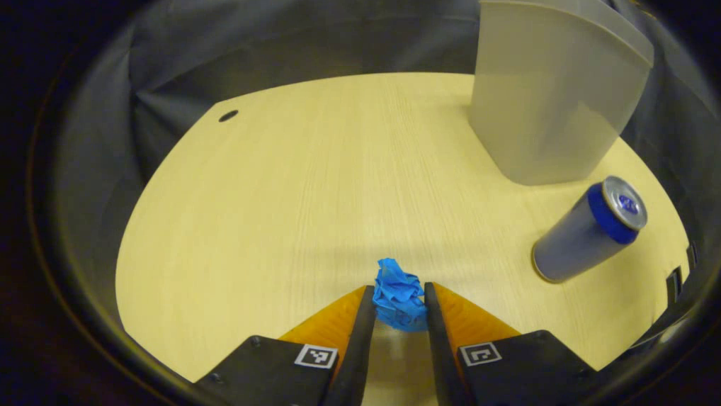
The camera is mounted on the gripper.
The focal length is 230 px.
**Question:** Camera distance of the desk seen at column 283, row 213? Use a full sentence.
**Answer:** The distance from the camera to the desk seen at column 283, row 213 is 26 cm.

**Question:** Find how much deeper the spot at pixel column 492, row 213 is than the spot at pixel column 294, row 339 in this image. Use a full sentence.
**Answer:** Measured from the camera, the spot at pixel column 492, row 213 sits behind the spot at pixel column 294, row 339 by 14 cm.

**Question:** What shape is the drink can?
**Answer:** The can is a cylinder.

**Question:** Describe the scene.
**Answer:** A gripper with black and orange fingers holds a crumpled blue item above a pale wood-look tabletop. A silver and blue can and a pale grey bin-like container are on the right. Dark fabric or a similar material surrounds the table.

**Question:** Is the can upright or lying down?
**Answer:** Upright

